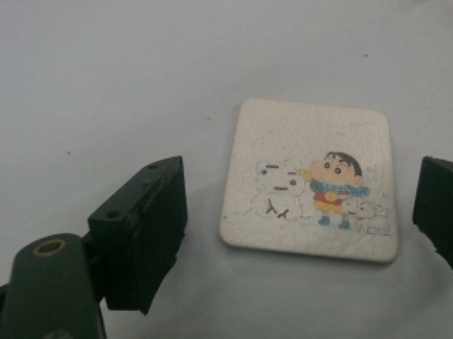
Can you tell how far the small white card at (307, 184) is from the camera? (in inches)
4.2
Would the small white card at (307, 184) make it through a 1in-wide passage?
Nope
